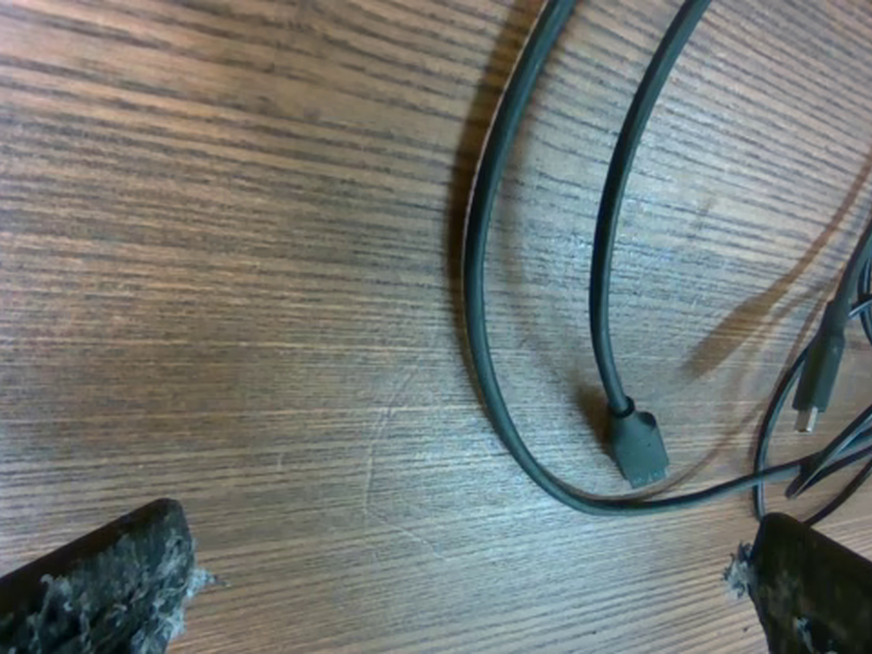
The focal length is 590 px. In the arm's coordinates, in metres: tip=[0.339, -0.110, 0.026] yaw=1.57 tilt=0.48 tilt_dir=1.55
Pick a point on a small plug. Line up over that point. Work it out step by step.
Small plug: at (823, 362)
Going straight down, the gripper lands at: (387, 407)
Error right in the image ≈ 0.131 m
Error up in the image ≈ -0.014 m (measured in the arm's xy plane; from this camera angle, the point appears above the landing spot)
Image right, in the arm's axes = (cos(yaw), sin(yaw)) = (cos(1.57), sin(1.57)) = (0.001, 1.000)
Image up, in the arm's axes = (-sin(yaw), cos(yaw)) = (-1.000, 0.001)
Move = error right × image right + error up × image up = 0.131 × (0.001, 1.000) + (-0.014) × (-1.000, 0.001) = (0.014, 0.131) m
Target = tip + move = (0.339, -0.110) + (0.014, 0.131) = (0.353, 0.021) m
Distance to move = √(0.014² + 0.131²) = 0.132 m
Already lined up (within 0.02 m)? 0.132 ≥ 0.02, so no
